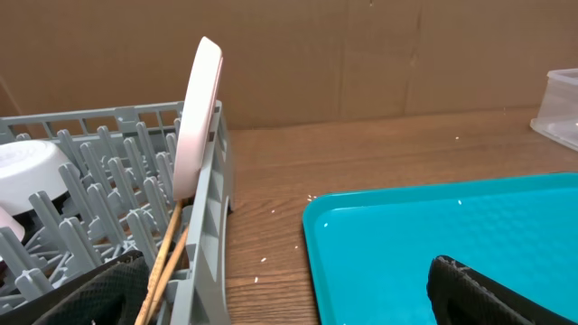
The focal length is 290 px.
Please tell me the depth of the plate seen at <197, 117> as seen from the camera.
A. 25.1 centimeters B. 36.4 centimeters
A
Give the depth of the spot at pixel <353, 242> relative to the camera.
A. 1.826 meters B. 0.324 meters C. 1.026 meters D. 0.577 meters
B
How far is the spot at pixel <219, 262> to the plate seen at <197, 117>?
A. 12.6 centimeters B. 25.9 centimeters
A
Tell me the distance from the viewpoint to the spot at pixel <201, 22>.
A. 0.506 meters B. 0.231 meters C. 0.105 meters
A
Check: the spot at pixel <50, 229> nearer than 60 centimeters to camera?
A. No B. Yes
B
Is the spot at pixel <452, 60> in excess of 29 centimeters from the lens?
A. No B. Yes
B
